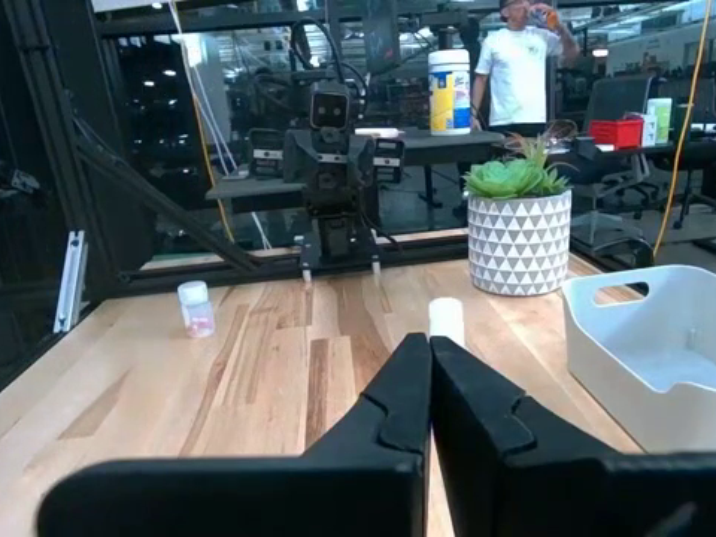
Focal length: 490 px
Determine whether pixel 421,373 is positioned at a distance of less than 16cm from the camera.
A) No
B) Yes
B
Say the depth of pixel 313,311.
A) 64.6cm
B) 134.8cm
A
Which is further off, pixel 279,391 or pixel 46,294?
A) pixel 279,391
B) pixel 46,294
B
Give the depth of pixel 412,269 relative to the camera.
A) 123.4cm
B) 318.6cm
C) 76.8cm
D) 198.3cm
C
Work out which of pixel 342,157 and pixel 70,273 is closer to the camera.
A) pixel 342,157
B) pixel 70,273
A
